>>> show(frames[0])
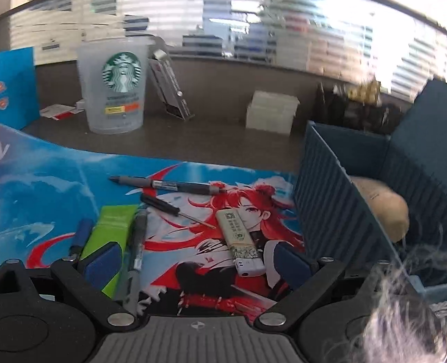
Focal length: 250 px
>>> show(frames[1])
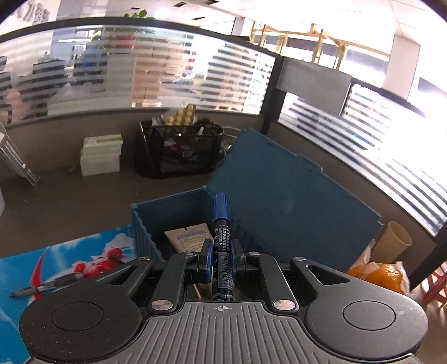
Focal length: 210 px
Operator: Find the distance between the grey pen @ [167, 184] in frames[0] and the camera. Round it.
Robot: Approximately 0.29 m
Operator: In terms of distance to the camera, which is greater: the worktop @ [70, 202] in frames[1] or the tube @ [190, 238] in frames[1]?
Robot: The worktop
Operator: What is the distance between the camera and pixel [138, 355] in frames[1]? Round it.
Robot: Approximately 0.04 m
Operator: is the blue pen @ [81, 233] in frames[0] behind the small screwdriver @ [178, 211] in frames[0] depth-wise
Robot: No
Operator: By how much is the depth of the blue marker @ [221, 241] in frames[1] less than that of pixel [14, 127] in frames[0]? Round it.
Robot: 0.28 m
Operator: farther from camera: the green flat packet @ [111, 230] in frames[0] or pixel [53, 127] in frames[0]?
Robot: Pixel [53, 127] in frames[0]
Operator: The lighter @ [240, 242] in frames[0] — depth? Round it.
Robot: Approximately 0.22 m
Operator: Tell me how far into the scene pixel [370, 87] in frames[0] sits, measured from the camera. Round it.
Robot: Approximately 0.45 m
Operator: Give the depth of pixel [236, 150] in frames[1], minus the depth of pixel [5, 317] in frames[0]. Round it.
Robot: 0.23 m
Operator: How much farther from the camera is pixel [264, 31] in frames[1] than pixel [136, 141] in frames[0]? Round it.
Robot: 3.26 m
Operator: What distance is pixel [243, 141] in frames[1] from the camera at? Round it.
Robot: Approximately 0.26 m
